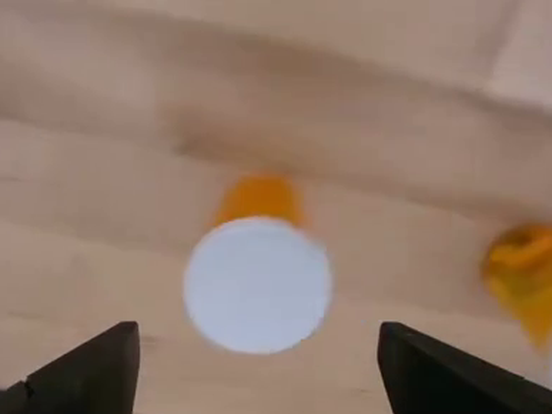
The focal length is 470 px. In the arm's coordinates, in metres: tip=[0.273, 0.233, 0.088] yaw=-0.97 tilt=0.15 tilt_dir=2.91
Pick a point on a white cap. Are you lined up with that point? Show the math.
White cap: pixel (257, 284)
Going straight down, the gripper lands at: (267, 274)
Offset right in the image: about -0.003 m
Offset up in the image: about -0.004 m
Image right, in the arm's axes = (cos(yaw), sin(yaw)) = (cos(-0.97), sin(-0.97)) = (0.565, -0.825)
Image up, in the arm's axes = (-sin(yaw), cos(yaw)) = (0.825, 0.565)
Move = offset right * image right + offset up * image up = -0.003 * (0.565, -0.825) + (-0.004) * (0.825, 0.565) = (-0.005, 0.000) m
Goal = tip + move = (0.273, 0.233) + (-0.005, 0.000) = (0.268, 0.233) m
Distance to move = sqrt((-0.005)^2 + 0.000^2) = 0.005 m
Lined up (within 0.02 m)? 0.005 < 0.02, so yes
